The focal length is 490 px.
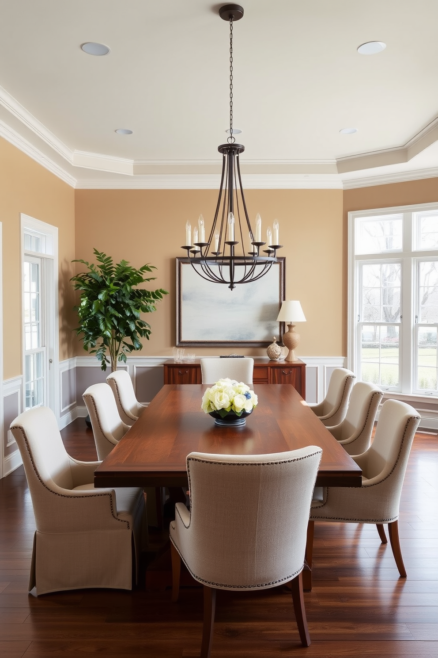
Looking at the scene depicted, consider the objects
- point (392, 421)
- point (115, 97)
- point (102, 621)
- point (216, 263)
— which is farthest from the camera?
point (115, 97)

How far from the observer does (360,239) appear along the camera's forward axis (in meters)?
6.12

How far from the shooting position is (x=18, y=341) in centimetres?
454

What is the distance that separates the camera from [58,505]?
2338mm

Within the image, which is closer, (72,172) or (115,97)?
(115,97)

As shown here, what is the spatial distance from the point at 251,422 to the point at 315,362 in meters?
3.41

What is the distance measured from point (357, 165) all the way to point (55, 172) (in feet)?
11.2

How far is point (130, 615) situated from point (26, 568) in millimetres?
785

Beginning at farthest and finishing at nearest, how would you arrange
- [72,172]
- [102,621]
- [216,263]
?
[72,172], [216,263], [102,621]

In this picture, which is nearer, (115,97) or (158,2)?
(158,2)

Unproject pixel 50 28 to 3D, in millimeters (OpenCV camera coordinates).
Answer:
(-1037, -1844, 3000)

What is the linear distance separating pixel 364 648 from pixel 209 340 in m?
4.30

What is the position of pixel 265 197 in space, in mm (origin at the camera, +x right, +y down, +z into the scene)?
(579, -1626, 6055)

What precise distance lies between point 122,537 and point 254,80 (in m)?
3.29

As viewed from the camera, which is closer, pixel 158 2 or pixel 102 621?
pixel 102 621

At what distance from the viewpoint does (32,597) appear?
2.41 meters

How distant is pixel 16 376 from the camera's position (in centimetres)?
445

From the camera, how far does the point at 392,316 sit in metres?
5.94

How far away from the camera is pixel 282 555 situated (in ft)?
6.07

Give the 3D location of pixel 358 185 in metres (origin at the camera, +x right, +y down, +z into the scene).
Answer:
(1.71, -1.76, 5.98)

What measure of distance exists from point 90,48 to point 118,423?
8.21 ft

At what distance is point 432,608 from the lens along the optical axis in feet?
7.59

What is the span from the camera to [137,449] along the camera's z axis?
2326 mm
